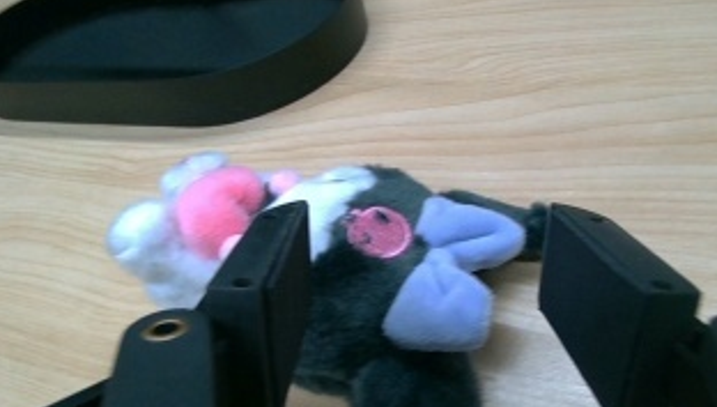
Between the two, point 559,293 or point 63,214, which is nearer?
point 559,293

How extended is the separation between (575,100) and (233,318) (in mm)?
198

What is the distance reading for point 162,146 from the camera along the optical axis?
27.2 centimetres

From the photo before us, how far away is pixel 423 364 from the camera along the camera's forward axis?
3.93 inches

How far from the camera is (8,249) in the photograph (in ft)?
0.797

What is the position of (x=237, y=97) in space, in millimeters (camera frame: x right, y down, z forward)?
(-61, -54, 260)

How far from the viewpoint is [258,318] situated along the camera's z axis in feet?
0.229

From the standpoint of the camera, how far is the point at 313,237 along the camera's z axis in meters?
0.118

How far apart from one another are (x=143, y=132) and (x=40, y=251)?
0.084 meters

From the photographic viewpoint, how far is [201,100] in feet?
0.858

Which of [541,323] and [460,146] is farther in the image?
[460,146]

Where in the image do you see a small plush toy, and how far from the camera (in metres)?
(359,339), 0.108 metres

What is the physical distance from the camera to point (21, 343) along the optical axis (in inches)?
7.82

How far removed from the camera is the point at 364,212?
12.5cm

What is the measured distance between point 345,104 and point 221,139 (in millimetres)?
67

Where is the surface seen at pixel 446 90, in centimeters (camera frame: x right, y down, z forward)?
(4.4, -5.5, 24.6)

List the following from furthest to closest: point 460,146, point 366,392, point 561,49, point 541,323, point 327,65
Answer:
point 327,65 → point 561,49 → point 460,146 → point 541,323 → point 366,392
